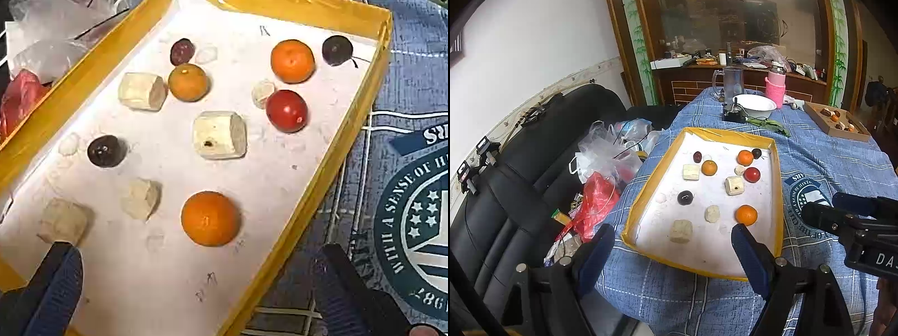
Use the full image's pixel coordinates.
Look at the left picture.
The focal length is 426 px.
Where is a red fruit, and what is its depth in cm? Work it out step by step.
Pixel: (286, 110)
Edges: (274, 93), (301, 130)
Apparent size = sqrt((301 - 274)^2 + (130 - 93)^2) = 46 px
Real size ≈ 3.2 cm
Depth = focal length * real size / apparent size = 426 * 3.2 / 46 = 29.6 cm
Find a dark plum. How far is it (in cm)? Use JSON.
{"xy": [107, 151], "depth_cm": 32.2}
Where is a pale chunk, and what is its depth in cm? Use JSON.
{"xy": [64, 222], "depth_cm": 28.2}
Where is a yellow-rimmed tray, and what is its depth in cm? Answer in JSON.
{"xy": [360, 107], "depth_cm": 26.9}
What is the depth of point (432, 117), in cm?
27.4
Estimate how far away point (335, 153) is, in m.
0.25
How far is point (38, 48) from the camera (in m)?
0.72
